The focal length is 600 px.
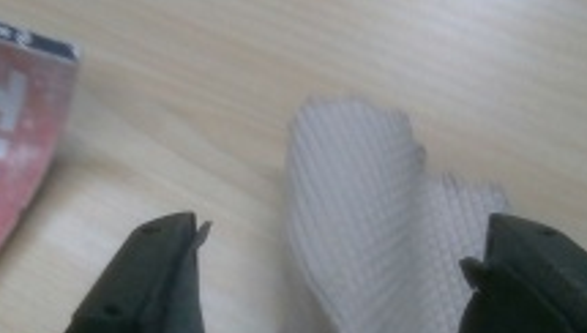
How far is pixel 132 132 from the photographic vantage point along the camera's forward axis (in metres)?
0.202

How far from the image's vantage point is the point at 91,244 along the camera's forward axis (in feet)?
0.585

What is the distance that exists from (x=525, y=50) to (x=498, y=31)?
0.52 inches

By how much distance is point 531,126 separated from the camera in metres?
0.213

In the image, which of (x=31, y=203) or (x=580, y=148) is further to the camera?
(x=580, y=148)

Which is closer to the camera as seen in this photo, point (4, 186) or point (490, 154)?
point (4, 186)

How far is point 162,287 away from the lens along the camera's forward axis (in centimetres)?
7.4

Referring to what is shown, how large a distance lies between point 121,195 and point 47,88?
0.144ft

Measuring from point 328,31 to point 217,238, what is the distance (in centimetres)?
9.9

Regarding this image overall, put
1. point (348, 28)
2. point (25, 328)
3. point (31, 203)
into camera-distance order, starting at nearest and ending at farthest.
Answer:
point (25, 328) → point (31, 203) → point (348, 28)

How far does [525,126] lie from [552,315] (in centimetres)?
15.0

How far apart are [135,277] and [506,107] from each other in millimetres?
175

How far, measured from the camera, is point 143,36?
0.227 meters

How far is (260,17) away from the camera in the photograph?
238 millimetres

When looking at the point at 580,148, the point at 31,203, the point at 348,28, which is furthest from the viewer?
the point at 348,28

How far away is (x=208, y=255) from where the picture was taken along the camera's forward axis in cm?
17.8

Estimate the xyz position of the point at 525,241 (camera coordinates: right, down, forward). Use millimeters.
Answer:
(33, 11, 85)

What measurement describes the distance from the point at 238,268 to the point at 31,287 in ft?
0.199

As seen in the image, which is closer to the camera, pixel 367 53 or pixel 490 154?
pixel 490 154

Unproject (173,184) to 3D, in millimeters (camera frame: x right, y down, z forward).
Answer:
(-39, 6, 192)

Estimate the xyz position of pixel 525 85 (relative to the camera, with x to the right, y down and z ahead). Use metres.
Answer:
(0.086, -0.029, 0.224)

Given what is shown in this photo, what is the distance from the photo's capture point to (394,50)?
0.758ft

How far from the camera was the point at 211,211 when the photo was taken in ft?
0.613
